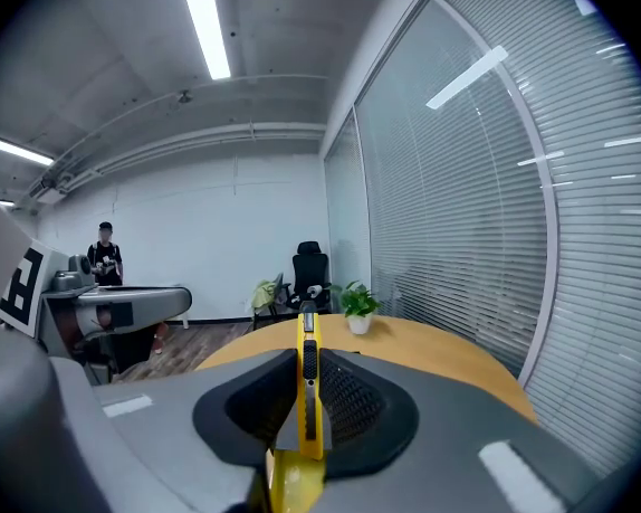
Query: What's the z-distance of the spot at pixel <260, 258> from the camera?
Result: The depth is 93.7 inches.
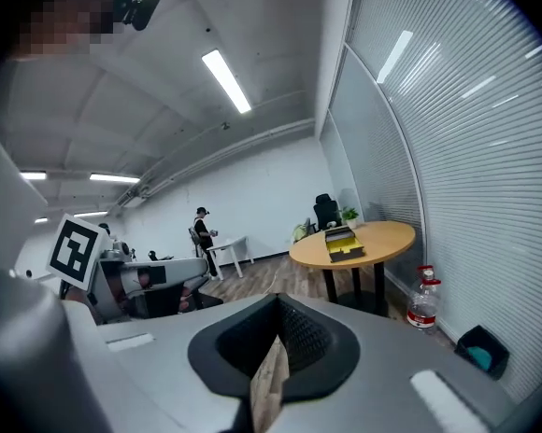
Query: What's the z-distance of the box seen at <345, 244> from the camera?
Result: The depth is 33.7 inches.
